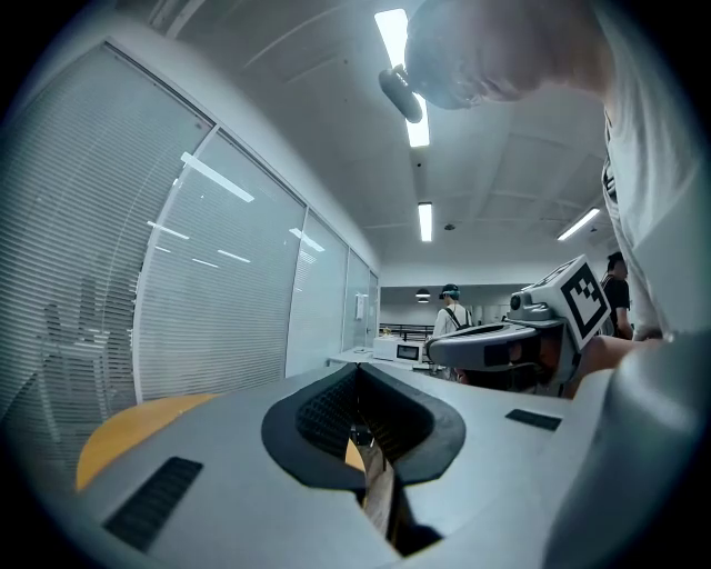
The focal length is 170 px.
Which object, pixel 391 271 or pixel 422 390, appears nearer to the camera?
pixel 422 390

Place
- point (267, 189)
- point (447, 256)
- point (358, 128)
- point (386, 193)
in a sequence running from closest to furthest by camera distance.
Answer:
point (267, 189), point (358, 128), point (386, 193), point (447, 256)

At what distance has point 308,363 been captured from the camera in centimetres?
173.9

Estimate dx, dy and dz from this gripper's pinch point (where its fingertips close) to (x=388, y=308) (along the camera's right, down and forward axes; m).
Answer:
(0.981, 0.692, 4.800)

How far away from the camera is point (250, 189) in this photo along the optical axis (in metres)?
1.086

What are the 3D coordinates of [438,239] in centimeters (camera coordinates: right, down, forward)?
(227.3, -121.0, 422.3)

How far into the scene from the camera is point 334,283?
2.327 metres

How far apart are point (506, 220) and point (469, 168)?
1.953 metres

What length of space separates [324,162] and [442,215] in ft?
8.823

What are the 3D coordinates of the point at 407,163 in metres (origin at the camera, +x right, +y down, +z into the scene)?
(0.801, -1.849, 2.195)

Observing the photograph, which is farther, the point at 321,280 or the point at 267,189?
the point at 321,280

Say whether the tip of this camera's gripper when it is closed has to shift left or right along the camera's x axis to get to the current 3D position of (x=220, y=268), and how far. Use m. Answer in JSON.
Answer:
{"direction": "left", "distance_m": 0.896}

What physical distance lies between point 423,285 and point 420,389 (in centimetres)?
457.3

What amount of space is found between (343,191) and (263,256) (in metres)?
1.904

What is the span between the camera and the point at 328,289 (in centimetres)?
216.5

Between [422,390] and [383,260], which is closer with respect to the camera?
[422,390]

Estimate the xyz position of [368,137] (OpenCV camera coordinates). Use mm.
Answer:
(179, -2006, 1852)

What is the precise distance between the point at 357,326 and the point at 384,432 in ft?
9.843

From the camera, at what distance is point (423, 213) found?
2542mm

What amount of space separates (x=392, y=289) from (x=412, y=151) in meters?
3.505

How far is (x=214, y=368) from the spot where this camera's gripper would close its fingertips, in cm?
128.2

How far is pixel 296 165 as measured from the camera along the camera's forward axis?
150.6cm

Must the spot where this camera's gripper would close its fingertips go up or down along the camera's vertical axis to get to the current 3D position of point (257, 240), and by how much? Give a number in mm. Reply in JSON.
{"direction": "up", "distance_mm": 395}

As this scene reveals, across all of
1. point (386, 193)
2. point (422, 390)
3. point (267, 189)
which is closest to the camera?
point (422, 390)

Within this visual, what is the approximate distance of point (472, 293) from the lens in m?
4.038

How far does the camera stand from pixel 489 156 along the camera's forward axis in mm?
1831

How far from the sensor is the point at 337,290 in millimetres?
2380
